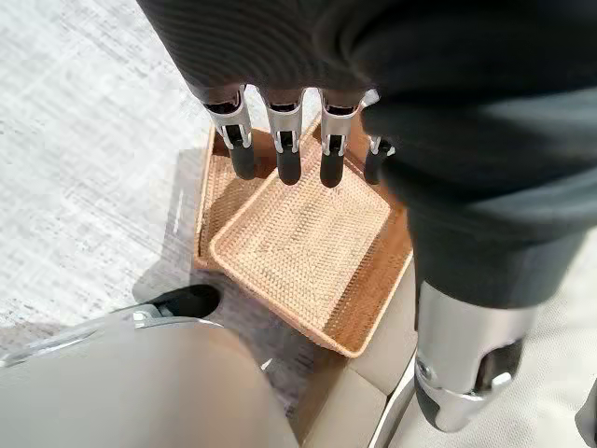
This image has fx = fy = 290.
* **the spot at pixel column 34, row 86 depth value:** 0.561 metres
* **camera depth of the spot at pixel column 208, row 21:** 0.065 metres
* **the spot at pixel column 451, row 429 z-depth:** 0.092 metres
